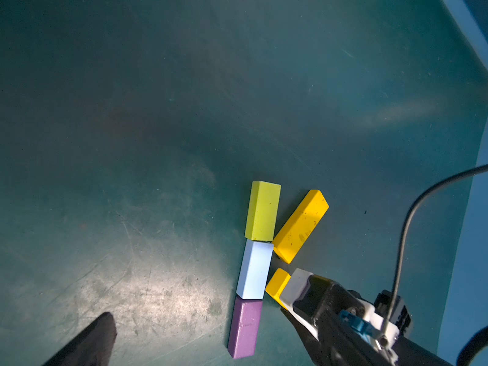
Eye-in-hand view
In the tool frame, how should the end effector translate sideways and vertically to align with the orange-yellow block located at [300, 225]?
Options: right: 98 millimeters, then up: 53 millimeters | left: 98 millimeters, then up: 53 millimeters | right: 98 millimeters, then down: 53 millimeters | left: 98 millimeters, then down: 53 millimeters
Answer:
right: 98 millimeters, then down: 53 millimeters
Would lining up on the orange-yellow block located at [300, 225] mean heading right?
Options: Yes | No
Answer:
Yes
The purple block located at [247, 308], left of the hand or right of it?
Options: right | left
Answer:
right
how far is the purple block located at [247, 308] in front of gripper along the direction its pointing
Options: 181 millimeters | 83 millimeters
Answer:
83 millimeters
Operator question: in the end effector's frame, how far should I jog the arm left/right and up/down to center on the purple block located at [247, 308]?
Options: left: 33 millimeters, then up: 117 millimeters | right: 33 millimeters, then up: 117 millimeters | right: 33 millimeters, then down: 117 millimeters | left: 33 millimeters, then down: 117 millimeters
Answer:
right: 33 millimeters, then down: 117 millimeters
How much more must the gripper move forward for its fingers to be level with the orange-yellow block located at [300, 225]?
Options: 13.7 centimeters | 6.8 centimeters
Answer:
13.7 centimeters
